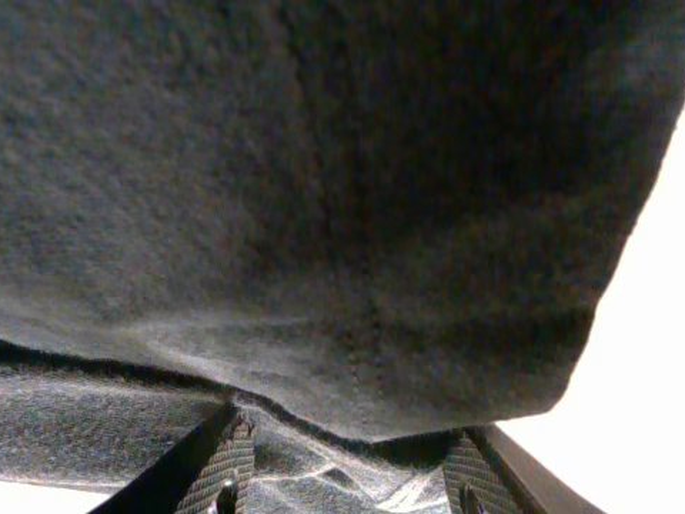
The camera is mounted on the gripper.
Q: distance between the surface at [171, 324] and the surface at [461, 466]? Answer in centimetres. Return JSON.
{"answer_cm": 5.7}
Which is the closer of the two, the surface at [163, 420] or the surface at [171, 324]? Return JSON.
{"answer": "surface at [171, 324]"}
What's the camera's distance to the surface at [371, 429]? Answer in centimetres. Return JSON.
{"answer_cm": 8.8}
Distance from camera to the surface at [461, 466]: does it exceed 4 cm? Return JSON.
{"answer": true}
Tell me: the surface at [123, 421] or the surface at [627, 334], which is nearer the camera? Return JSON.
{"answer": "surface at [627, 334]"}
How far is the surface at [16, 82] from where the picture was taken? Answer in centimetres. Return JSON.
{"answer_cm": 4.9}
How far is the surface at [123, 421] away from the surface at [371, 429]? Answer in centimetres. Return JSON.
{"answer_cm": 5.6}
